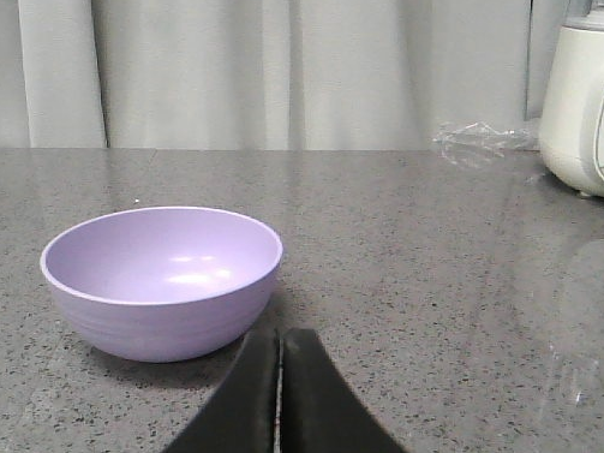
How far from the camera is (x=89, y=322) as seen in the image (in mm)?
294

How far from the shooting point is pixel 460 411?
30.9cm

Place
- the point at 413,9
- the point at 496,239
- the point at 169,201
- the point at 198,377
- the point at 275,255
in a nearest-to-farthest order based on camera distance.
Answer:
the point at 198,377, the point at 275,255, the point at 496,239, the point at 169,201, the point at 413,9

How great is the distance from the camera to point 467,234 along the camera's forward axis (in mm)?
534

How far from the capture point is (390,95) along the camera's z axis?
79.2cm

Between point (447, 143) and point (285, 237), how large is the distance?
39.5 cm

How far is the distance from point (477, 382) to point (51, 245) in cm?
25.0

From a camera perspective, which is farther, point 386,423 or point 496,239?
point 496,239

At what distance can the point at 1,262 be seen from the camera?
0.449 metres

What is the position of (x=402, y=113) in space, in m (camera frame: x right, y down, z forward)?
(0.134, -0.151, 0.803)

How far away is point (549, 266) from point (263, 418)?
0.441 meters

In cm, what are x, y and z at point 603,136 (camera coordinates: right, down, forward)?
(28.3, -8.5, 57.7)

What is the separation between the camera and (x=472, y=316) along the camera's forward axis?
39.9 centimetres

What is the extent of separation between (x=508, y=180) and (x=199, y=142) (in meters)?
0.386

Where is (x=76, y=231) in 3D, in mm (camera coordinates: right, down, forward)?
(-138, 3, 361)

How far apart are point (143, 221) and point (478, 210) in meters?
0.341

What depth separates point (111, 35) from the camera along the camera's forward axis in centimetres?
73.9

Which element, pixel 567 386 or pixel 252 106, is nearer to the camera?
pixel 567 386

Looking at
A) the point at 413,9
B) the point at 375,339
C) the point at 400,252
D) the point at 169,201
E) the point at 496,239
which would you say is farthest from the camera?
the point at 413,9

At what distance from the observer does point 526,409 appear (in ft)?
1.027

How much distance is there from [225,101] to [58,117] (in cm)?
21.1

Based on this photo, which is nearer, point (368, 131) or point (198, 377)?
point (198, 377)

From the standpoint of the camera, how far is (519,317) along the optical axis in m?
0.400
